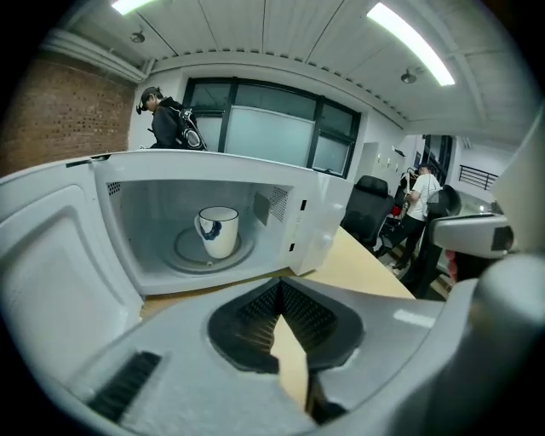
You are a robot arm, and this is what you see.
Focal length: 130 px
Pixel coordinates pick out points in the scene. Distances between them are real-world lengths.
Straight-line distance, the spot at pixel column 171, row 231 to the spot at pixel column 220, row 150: 219.5 centimeters.
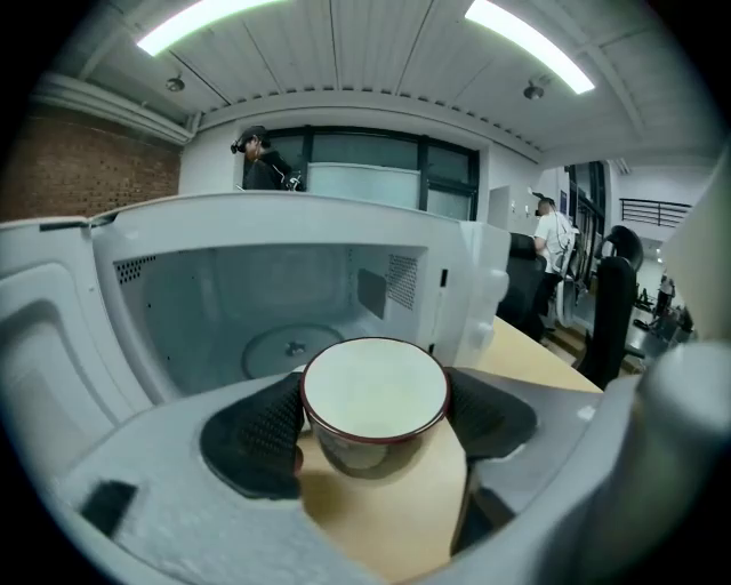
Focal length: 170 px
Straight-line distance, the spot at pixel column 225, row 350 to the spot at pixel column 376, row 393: 29.1 centimeters.
